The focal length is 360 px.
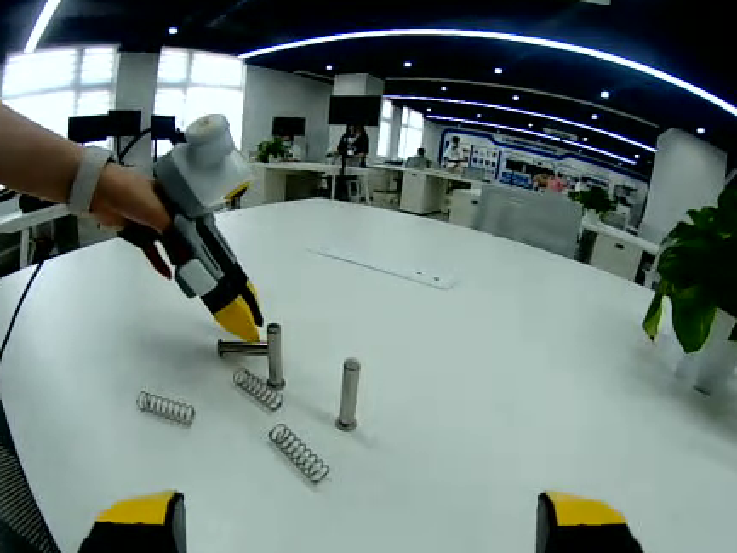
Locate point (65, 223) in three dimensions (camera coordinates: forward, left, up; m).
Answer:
(2.247, 2.572, 0.580)

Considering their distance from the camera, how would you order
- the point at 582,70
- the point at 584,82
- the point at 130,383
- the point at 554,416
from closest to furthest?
the point at 130,383 → the point at 554,416 → the point at 582,70 → the point at 584,82

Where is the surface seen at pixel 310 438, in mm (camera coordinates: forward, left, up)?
(245, 43, -119)

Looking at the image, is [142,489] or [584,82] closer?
[142,489]

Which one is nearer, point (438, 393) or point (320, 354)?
point (438, 393)

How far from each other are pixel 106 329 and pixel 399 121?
681.9 centimetres

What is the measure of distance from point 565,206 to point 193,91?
4.97 m

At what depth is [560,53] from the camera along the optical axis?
3.28 m

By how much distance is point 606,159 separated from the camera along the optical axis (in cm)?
556.4

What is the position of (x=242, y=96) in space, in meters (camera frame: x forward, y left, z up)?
(4.902, 1.924, 2.909)

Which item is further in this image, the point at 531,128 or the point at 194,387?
the point at 531,128

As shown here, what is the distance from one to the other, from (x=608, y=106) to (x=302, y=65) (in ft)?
16.28

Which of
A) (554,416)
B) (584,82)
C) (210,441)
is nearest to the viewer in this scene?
(210,441)

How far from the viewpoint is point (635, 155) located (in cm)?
529.2

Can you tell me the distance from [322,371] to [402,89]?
7026 mm

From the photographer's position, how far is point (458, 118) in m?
6.38

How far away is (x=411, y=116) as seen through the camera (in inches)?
255.04

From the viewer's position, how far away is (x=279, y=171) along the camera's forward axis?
3982 millimetres

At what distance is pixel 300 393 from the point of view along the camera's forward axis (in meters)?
0.29

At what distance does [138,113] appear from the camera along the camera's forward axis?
3475mm

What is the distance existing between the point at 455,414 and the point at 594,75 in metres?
5.20

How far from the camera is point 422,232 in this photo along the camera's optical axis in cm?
97.1

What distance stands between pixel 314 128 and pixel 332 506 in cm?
696.5
